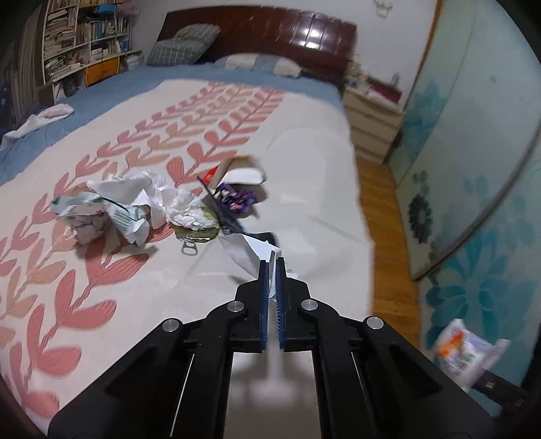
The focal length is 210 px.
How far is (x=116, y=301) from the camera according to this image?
0.165 m

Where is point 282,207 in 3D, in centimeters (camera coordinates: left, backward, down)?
(-2.0, -31.6, -1.7)

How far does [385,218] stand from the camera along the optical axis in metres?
1.163

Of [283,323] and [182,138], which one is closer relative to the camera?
[283,323]

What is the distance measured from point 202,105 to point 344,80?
1.377 m

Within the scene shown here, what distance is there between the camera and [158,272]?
20.4cm

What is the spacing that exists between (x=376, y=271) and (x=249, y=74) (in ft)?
4.508

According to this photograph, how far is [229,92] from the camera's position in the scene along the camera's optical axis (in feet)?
2.336

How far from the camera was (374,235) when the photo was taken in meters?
1.044

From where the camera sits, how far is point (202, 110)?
0.564 m

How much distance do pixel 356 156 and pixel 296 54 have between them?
3.338 ft

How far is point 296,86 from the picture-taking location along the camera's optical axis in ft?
3.471

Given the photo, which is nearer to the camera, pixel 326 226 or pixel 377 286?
pixel 326 226

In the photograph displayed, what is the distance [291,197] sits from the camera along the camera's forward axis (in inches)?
13.28

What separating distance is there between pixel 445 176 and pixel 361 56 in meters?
1.311

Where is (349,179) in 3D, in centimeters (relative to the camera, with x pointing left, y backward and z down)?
(-17.4, -42.9, -8.5)

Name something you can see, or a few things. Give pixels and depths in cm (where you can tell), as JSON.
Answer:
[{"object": "crinkled green-and-white foil wrapper", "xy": [101, 213]}, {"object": "purple wrapper", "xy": [237, 199], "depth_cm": 26.9}, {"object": "smooth cream bedcover", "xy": [304, 152], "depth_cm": 44.9}, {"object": "torn cardboard box", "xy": [243, 172], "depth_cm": 27.2}]

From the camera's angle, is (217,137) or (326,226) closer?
(326,226)
